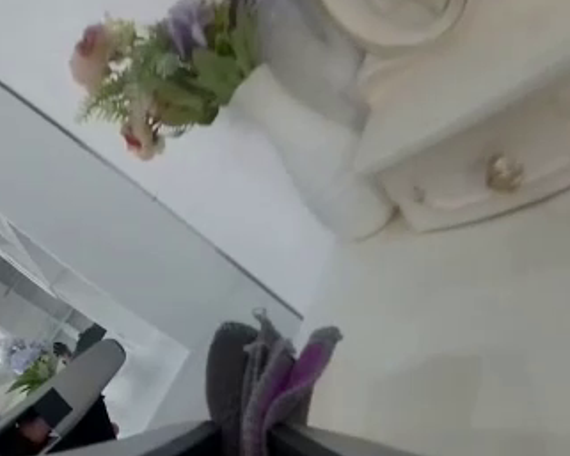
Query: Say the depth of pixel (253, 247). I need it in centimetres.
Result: Approximately 60.6cm.
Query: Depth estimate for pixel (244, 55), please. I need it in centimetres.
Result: Pixel (244, 55) sits about 23.3cm away.
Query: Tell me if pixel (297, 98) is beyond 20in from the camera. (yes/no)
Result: No.
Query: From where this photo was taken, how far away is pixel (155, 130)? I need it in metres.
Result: About 0.261m.
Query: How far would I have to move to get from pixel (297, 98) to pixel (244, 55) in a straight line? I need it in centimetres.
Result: Best guess: 6.7cm.
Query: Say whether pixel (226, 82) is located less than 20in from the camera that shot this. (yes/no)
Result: Yes.
